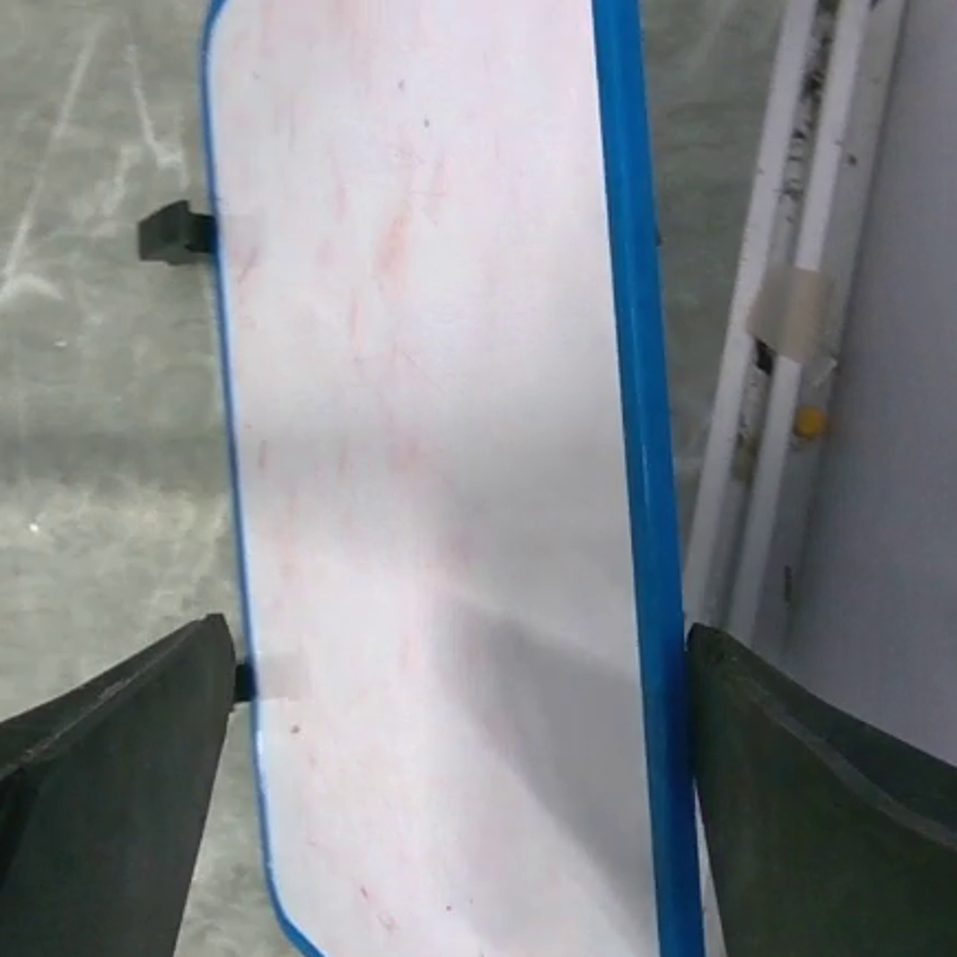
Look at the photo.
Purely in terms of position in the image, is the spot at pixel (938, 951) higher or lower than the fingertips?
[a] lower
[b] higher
a

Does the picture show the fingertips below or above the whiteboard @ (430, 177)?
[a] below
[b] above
a

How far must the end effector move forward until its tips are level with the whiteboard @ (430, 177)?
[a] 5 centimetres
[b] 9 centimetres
b

